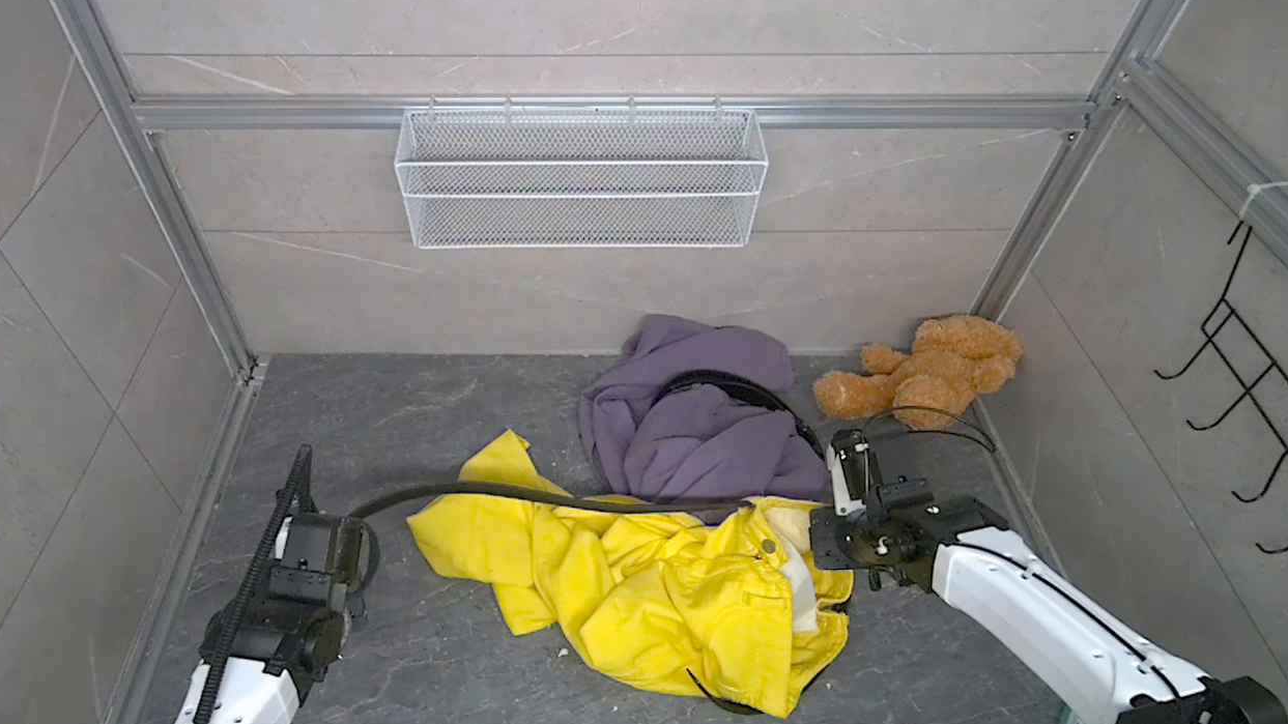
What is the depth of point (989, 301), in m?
1.16
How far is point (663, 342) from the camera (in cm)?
118.6
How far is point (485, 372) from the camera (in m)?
1.22
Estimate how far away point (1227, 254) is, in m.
0.75
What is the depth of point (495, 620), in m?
0.94
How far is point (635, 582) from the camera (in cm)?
91.1
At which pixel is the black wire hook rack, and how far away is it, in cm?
(1234, 350), 78.6 cm
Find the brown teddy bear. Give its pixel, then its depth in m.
(951, 363), 1.109 m
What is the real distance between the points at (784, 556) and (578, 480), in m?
0.34
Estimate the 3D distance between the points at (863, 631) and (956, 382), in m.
0.40
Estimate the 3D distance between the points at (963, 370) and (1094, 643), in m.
0.68
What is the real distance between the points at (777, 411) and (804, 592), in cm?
33.1
